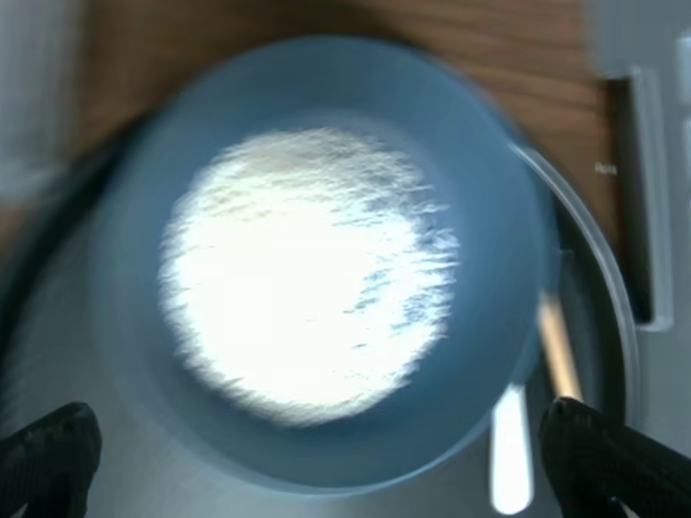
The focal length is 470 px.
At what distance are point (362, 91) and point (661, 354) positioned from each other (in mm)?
225

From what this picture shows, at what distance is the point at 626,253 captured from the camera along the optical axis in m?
0.298

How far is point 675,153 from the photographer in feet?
0.825

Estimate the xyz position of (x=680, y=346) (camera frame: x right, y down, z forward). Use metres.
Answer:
(0.184, 0.048, 0.264)

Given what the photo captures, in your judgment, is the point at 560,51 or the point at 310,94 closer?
the point at 310,94

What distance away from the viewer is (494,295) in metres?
0.244

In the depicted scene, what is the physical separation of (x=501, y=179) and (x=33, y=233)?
8.70 inches

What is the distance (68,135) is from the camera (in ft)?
0.714

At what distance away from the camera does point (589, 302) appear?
0.289 metres

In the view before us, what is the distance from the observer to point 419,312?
26.2cm

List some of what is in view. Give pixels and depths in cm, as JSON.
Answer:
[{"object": "rice", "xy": [311, 289], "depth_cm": 24.6}]

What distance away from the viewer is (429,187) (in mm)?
254

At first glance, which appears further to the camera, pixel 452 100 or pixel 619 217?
pixel 619 217

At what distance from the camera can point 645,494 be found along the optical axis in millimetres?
69

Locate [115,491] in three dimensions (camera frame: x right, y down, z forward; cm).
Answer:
(-11.5, 11.7, 22.7)

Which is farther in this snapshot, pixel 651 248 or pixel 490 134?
pixel 651 248

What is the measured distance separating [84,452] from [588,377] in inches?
11.26

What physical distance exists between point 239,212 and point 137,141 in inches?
2.33
